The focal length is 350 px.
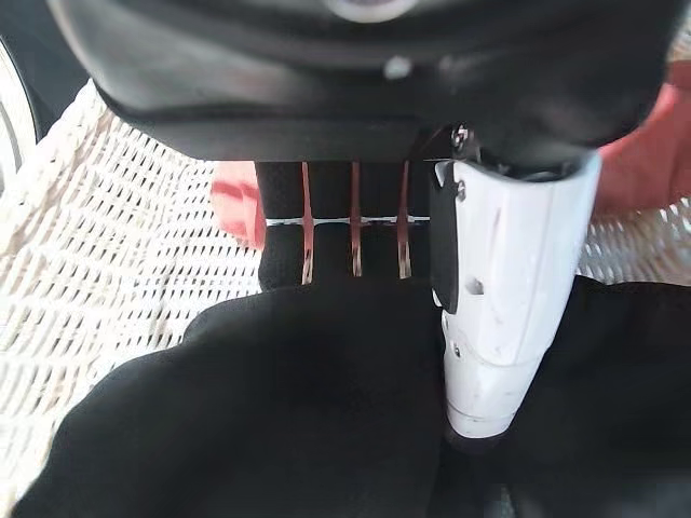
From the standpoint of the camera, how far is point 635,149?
210 millimetres

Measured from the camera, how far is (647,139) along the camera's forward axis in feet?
0.689

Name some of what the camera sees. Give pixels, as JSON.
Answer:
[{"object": "black cloth", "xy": [271, 421]}]
